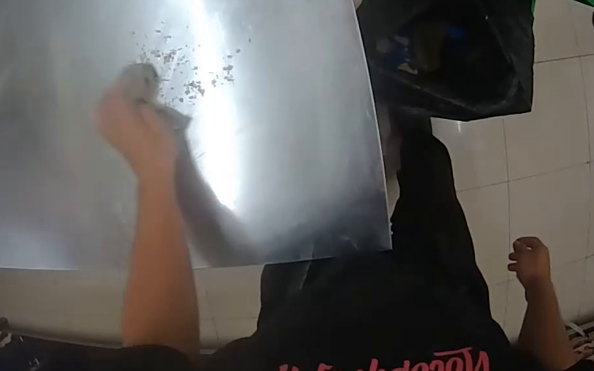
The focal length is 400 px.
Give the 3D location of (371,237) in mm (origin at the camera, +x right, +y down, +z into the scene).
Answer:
(103, 72, 540)

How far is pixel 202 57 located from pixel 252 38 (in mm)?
76

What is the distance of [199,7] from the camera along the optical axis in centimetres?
50.2

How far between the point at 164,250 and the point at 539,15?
1.53 metres

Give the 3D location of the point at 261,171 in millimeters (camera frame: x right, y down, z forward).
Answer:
(-47, -19, 539)

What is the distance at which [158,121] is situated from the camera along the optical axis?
1.690ft

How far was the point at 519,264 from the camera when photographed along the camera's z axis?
0.64 metres

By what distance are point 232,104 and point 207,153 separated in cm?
7.7

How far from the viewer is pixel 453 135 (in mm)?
1414

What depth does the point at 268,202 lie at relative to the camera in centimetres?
54.8

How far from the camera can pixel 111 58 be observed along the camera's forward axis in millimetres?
534

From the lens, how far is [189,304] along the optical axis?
1.441 ft

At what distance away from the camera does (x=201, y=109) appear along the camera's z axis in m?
0.53

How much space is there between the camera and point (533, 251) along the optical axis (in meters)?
0.62

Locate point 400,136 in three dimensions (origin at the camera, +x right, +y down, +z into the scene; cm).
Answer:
(33.5, -14.9, 124.8)

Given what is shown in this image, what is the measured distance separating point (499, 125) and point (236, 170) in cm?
113.1
